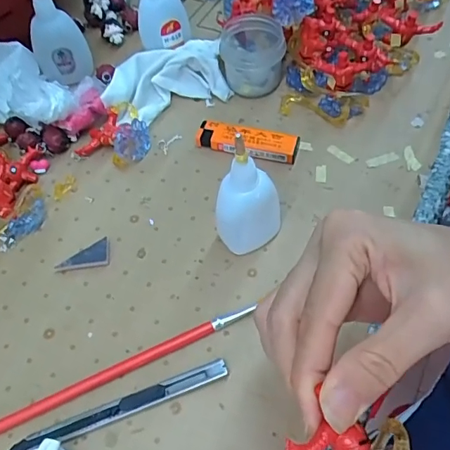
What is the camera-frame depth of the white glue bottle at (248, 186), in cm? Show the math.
Edge pixels: (239, 132), (239, 255)
Real span parallel to the image plane ≈ 7.7 cm
Span in the image = 255 - 132 = 123 px
Focal length ≈ 480 px
Distance from the camera = focal length * real span / span in the image = 480 * 7.7 / 123 = 30.0 cm
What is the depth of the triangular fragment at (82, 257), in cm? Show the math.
Edge pixels: (55, 271), (108, 241)
Real span parallel to the image plane ≈ 4.4 cm
Span in the image = sqrt((108 - 55)^2 + (271 - 241)^2) = 61 px
Distance from the camera = focal length * real span / span in the image = 480 * 4.4 / 61 = 34.6 cm
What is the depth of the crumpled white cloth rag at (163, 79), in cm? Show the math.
Edge pixels: (100, 98), (219, 66)
Real span parallel to the image plane ≈ 10.5 cm
Span in the image = sqrt((219 - 100)^2 + (98 - 66)^2) = 123 px
Distance from the camera = focal length * real span / span in the image = 480 * 10.5 / 123 = 41.0 cm
